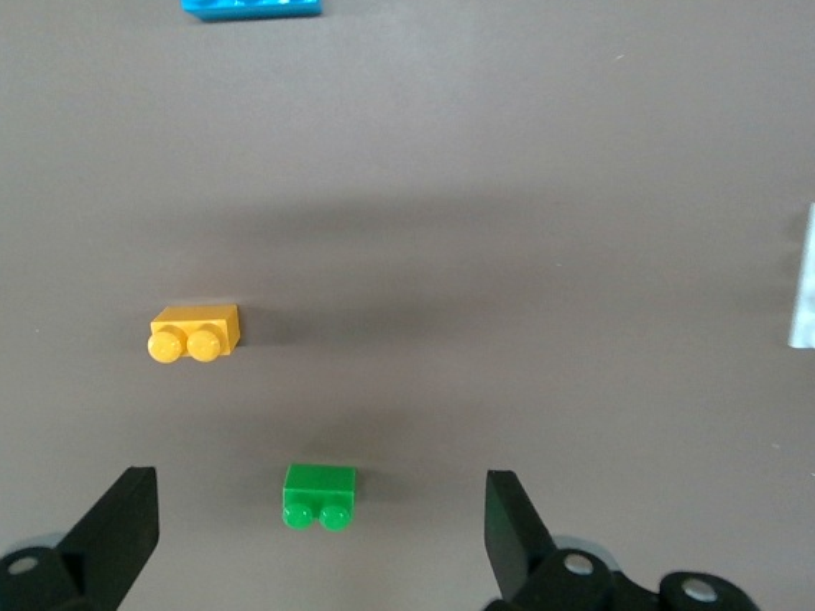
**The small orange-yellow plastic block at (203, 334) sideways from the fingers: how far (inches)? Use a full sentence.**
The sideways correction needed to align the end effector with the small orange-yellow plastic block at (203, 334) is 4.4 in to the left.

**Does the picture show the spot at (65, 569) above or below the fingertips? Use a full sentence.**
In the picture, the spot at (65, 569) is below the fingertips.

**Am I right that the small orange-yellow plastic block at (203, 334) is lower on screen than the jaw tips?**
No.

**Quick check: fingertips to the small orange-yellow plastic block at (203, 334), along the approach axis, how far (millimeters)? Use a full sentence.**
Counting only the direction the gripper points, the small orange-yellow plastic block at (203, 334) is ahead of the jaw tips by 269 mm.

